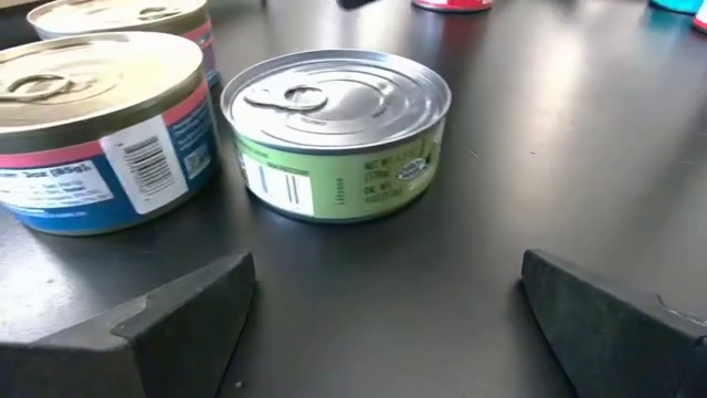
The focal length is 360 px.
**Looking at this photo, what's the depth of the pull-tab lid near (67, 17)? Use a full sentence.**
The pull-tab lid near (67, 17) lies at roughly 176 millimeters from the camera.

**How wide is the silver-lidded tin near (335, 112), for grasping purposes? Use a full sentence.**
A grasp on the silver-lidded tin near (335, 112) requires a jaw opening of about 68 millimeters.

**Judging from the image, how far is the silver-lidded tin near (335, 112) from the gold-lidded tin near (108, 144)? Use a full sentence.**
The distance of the silver-lidded tin near (335, 112) from the gold-lidded tin near (108, 144) is about 69 millimeters.

**I'd like the distance from the camera to the silver-lidded tin near (335, 112). Use a full sentence.**
Looking through the camera, the silver-lidded tin near (335, 112) is about 121 millimeters away.

